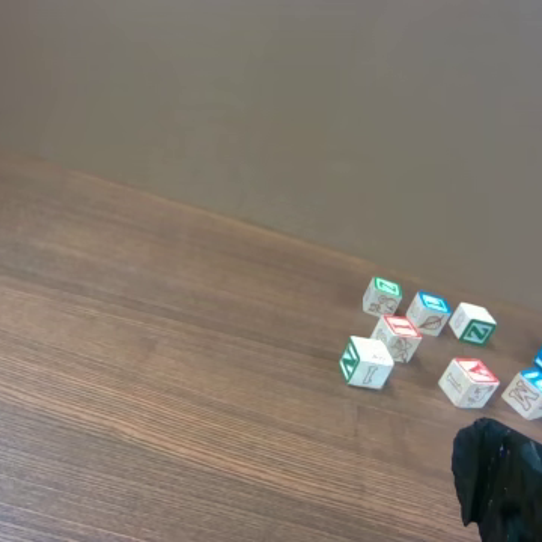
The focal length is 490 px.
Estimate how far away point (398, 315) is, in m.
0.53
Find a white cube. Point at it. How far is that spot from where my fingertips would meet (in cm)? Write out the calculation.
Where the fingertips would meet: at (227, 445), depth ≈ 9.5 cm
White cube: at (468, 383), depth ≈ 40.6 cm
Ahead = object depth - fingertip depth = 40.6 - 9.5 = 31.1 cm
Right of the fingertips ≈ 19.8 cm
Down from the fingertips ≈ 5.9 cm
Total distance = √(ahead² + right² + down²) = √(31.1² + 19.8² + 5.9²) = 37.3 cm
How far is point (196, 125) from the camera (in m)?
0.59
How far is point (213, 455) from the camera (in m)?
0.30
